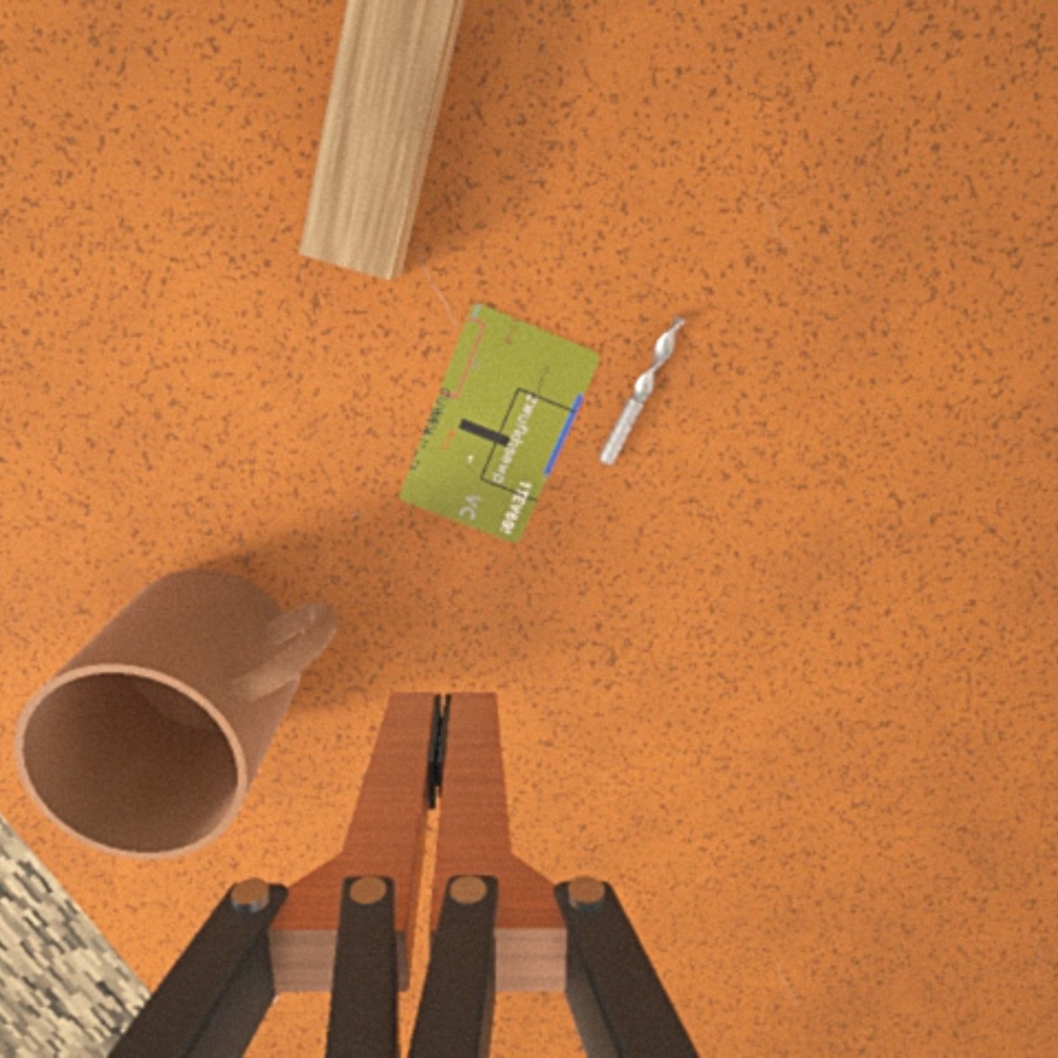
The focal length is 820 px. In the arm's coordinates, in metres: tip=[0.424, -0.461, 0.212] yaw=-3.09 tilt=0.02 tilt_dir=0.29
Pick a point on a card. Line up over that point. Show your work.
Card: pixel (499, 424)
Spot straight below the gripper: (479, 458)
Error right in the image ≈ 0.008 m
Error up in the image ≈ 0.015 m
Image right, in the arm's axes = (cos(yaw), sin(yaw)) = (cos(-3.09), sin(-3.09)) = (-0.999, -0.052)
Image up, in the arm's axes = (-sin(yaw), cos(yaw)) = (0.052, -0.999)
Move = error right · image right + error up · image up = 0.008 · (-0.999, -0.052) + 0.015 · (0.052, -0.999) = (-0.007, -0.015) m
New position = tip + move = (0.424, -0.461) + (-0.007, -0.015) = (0.417, -0.476) m
Length of the move = √((-0.007)² + (-0.015)²) = 0.017 m
Lined up before the move (within 0.02 m)? 0.017 < 0.02, so yes
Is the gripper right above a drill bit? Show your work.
Drill bit: pixel (638, 395)
Spot straight below the gripper: (479, 458)
Error right in the image ≈ 0.062 m
Error up in the image ≈ 0.027 m
Image right, in the arm's axes = (cos(yaw), sin(yaw)) = (cos(-3.09), sin(-3.09)) = (-0.999, -0.052)
Image up, in the arm's axes = (-sin(yaw), cos(yaw)) = (0.052, -0.999)
Move = error right · image right + error up · image up = 0.062 · (-0.999, -0.052) + 0.027 · (0.052, -0.999) = (-0.061, -0.030) m
New position = tip + move = (0.424, -0.461) + (-0.061, -0.030) = (0.363, -0.491) m
Length of the move = √((-0.061)² + (-0.030)²) = 0.068 m
Lined up (within 0.02 m)? 0.068 ≥ 0.02, so no
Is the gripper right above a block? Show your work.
Block: pixel (380, 131)
Spot straight below the gripper: (479, 458)
Error right in the image ≈ -0.030 m
Error up in the image ≈ 0.119 m
Image right, in the arm's axes = (cos(yaw), sin(yaw)) = (cos(-3.09), sin(-3.09)) = (-0.999, -0.052)
Image up, in the arm's axes = (-sin(yaw), cos(yaw)) = (0.052, -0.999)
Move = error right · image right + error up · image up = -0.030 · (-0.999, -0.052) + 0.119 · (0.052, -0.999) = (0.036, -0.117) m
New position = tip + move = (0.424, -0.461) + (0.036, -0.117) = (0.460, -0.578) m
Length of the move = √(0.036² + (-0.117)²) = 0.122 m
Lined up (within 0.02 m)? 0.122 ≥ 0.02, so no
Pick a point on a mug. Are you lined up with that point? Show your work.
Mug: pixel (148, 735)
Spot straight below the gripper: (479, 458)
Error right in the image ≈ -0.146 m
Error up in the image ≈ -0.120 m
Image right, in the arm's axes = (cos(yaw), sin(yaw)) = (cos(-3.09), sin(-3.09)) = (-0.999, -0.052)
Image up, in the arm's axes = (-sin(yaw), cos(yaw)) = (0.052, -0.999)
Move = error right · image right + error up · image up = -0.146 · (-0.999, -0.052) + (-0.120) · (0.052, -0.999) = (0.140, 0.127) m
New position = tip + move = (0.424, -0.461) + (0.140, 0.127) = (0.564, -0.334) m
Length of the move = √(0.140² + 0.127²) = 0.189 m
Lined up (within 0.02 m)? 0.189 ≥ 0.02, so no
